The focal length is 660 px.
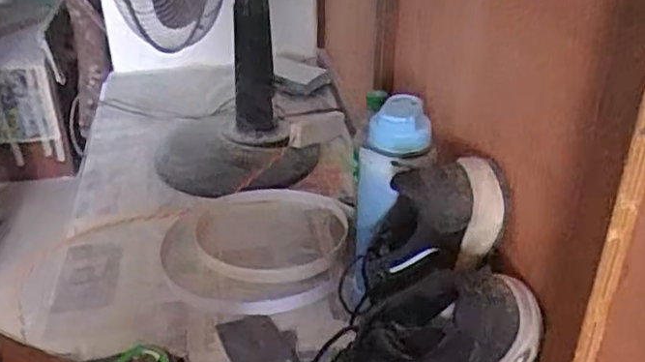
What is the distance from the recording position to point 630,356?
0.470m

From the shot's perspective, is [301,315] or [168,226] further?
[168,226]

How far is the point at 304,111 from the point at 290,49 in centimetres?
43.0

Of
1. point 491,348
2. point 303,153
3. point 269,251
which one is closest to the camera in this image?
point 491,348

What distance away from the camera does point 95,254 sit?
0.969 metres

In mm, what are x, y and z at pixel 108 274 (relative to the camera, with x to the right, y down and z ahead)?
(-300, 131, 924)

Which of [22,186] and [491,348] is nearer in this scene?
[491,348]

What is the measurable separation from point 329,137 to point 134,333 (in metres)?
0.542

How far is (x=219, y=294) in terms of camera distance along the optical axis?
0.846m

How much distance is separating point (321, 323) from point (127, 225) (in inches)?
14.39

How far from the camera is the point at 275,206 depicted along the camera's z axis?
1.048 m

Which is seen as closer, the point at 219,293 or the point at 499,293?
the point at 499,293

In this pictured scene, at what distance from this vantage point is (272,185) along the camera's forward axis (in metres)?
1.072

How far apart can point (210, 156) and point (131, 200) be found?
157 mm

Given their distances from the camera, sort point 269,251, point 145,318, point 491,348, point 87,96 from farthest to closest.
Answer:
point 87,96
point 269,251
point 145,318
point 491,348

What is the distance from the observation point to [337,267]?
0.898 meters

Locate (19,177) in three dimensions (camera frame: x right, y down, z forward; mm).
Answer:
(-1189, -13, 2583)

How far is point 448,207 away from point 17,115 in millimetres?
2263

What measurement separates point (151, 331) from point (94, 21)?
1.677 metres

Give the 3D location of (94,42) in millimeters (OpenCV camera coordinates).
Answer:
(-794, -483, 2288)

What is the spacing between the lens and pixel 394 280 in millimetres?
626

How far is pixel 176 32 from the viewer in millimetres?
1060

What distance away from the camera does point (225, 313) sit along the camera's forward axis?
0.832 metres
